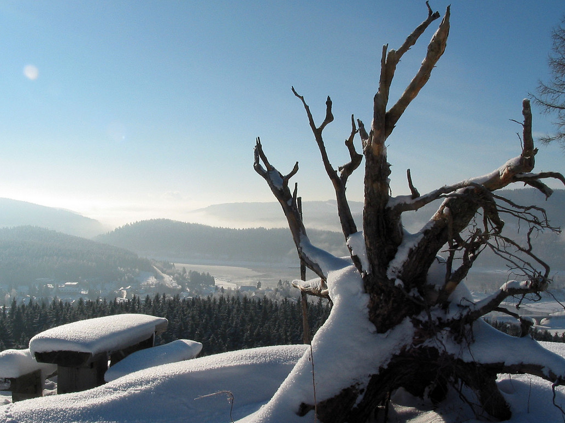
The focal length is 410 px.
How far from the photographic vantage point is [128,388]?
200 inches

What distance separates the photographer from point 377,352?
4.31m

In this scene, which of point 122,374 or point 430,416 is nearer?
point 430,416

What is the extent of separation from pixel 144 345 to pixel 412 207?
692cm

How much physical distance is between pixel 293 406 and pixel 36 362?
20.6 feet

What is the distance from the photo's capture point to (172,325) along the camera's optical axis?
2537 cm

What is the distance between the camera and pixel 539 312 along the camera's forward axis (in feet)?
151

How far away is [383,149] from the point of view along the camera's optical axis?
4.43 meters

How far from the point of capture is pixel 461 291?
474 centimetres

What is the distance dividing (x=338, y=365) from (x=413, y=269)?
129cm

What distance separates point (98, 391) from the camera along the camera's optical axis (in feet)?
16.5

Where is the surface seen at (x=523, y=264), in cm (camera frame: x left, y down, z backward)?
(-249, 56, -448)

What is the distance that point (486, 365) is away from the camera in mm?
4180

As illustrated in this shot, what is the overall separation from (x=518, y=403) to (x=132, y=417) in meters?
4.15

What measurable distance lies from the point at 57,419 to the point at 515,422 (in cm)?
470

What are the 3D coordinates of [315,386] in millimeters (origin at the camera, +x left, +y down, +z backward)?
(-301, 1670, -3890)

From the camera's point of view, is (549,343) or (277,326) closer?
(549,343)

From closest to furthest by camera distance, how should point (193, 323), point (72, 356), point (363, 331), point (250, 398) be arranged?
point (363, 331)
point (250, 398)
point (72, 356)
point (193, 323)

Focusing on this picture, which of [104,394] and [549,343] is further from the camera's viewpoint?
[549,343]

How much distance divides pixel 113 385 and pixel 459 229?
4598mm

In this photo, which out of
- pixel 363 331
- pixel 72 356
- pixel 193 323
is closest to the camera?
pixel 363 331

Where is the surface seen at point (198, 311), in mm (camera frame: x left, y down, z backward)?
(5623, 6640, -26632)

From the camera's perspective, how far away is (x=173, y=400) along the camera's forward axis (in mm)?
4981
